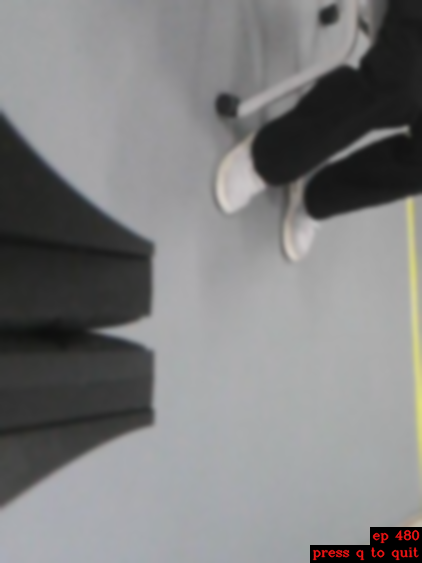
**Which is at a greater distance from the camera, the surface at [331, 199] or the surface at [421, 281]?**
the surface at [421, 281]

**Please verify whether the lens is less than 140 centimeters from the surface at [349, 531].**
no

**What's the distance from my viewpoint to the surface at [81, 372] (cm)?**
11 centimeters

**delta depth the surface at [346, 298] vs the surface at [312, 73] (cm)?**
61 centimeters

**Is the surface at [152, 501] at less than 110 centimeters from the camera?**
no

